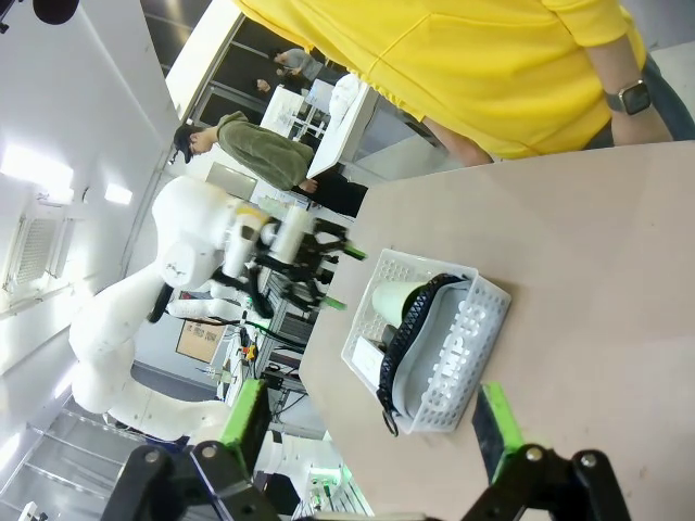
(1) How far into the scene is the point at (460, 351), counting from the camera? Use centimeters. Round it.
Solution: 39 cm.
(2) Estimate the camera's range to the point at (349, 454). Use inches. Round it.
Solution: 24 in.
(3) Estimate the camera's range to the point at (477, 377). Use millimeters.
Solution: 406 mm.
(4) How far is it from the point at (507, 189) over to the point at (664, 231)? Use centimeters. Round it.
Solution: 22 cm.
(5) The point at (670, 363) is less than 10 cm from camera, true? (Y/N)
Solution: N.
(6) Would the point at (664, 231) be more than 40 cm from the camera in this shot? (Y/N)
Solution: N.
